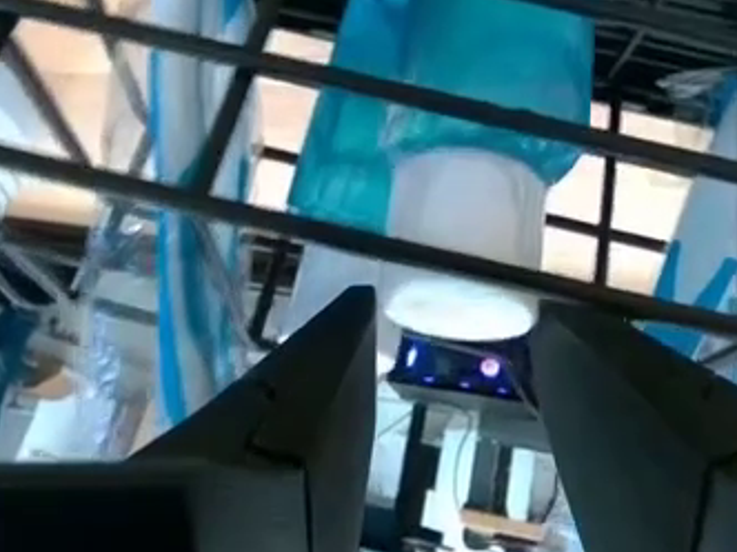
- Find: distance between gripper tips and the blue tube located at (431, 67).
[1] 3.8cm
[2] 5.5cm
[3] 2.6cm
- 1
